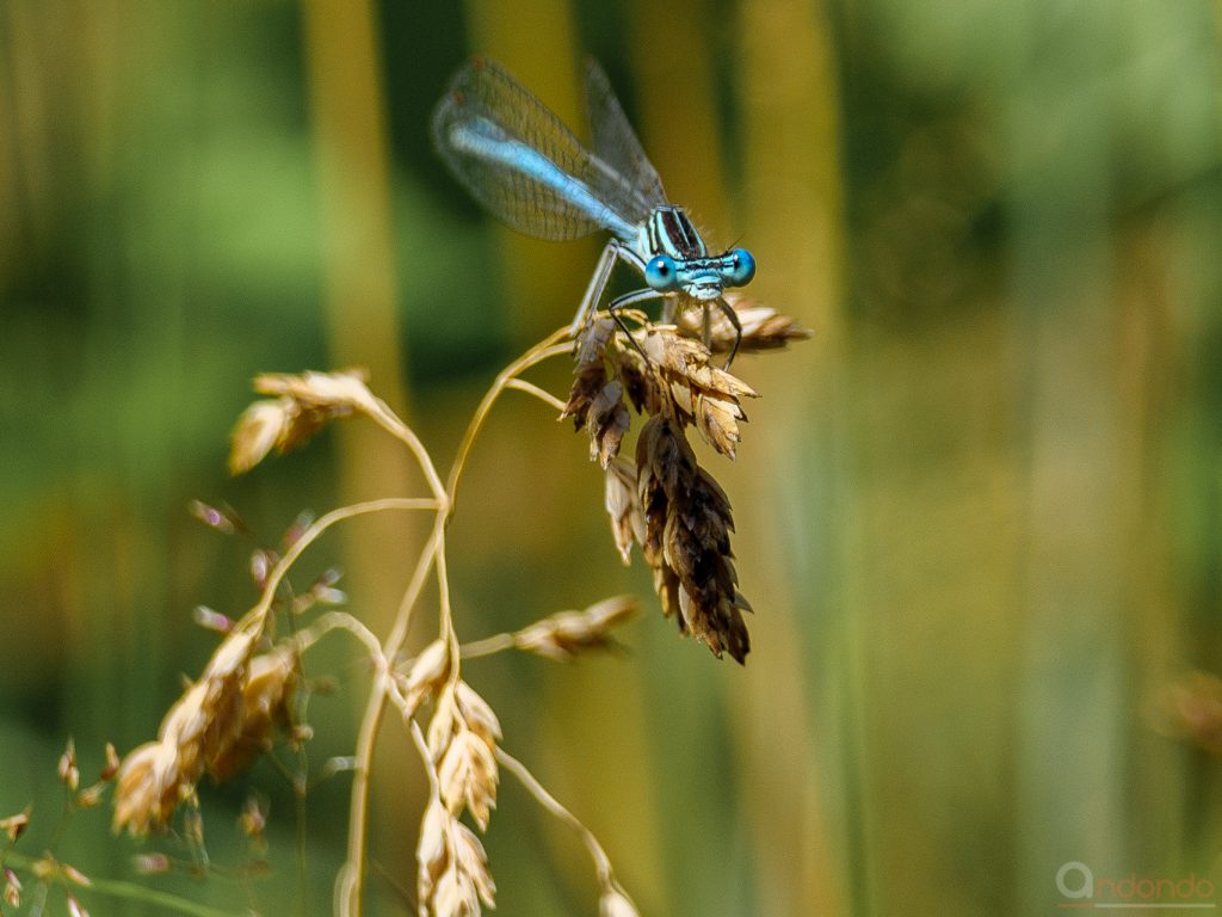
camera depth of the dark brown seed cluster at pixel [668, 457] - 2.7 inches.
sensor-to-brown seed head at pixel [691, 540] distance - 2.6 inches.
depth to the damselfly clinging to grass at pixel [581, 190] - 3.3 inches.
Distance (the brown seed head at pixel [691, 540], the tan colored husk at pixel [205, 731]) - 0.9 inches.
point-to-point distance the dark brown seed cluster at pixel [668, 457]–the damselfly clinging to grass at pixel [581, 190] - 0.8 inches.
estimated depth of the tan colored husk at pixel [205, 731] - 2.9 inches.
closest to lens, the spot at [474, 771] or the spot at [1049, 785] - The spot at [474, 771].
